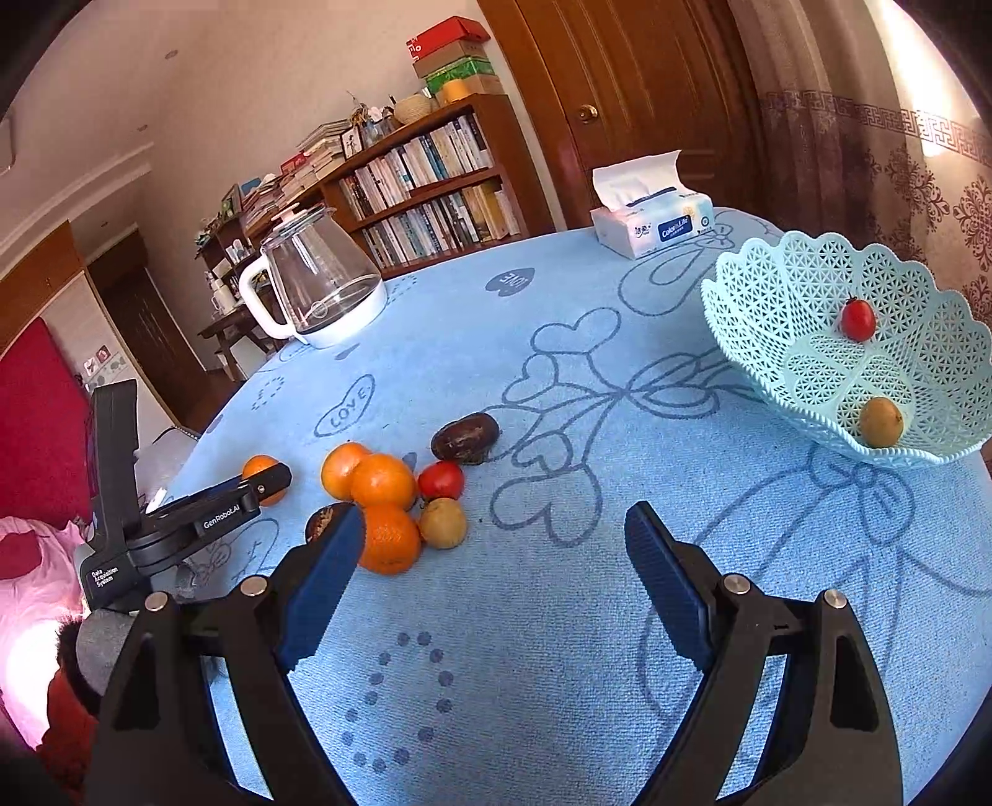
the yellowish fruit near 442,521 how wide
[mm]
25 mm
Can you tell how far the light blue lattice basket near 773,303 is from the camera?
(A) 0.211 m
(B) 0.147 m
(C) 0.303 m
(A)
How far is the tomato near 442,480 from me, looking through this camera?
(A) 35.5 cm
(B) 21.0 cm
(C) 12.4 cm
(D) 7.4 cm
(B)
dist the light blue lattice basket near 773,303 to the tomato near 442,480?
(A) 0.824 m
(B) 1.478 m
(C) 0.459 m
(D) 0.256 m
(D)
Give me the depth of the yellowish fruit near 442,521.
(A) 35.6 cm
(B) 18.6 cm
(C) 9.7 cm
(B)
